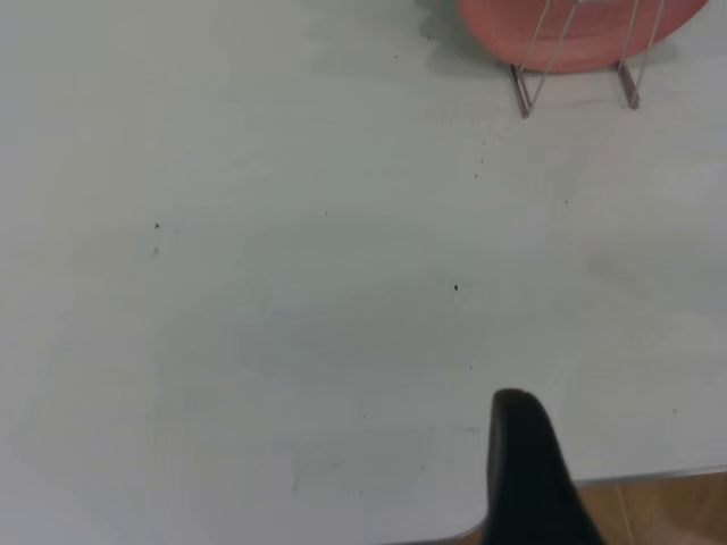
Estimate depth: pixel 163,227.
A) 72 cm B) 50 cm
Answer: B) 50 cm
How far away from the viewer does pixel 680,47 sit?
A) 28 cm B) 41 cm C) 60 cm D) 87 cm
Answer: C) 60 cm
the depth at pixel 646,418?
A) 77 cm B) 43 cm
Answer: B) 43 cm
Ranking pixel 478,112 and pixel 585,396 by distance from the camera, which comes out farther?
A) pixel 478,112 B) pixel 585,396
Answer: A) pixel 478,112
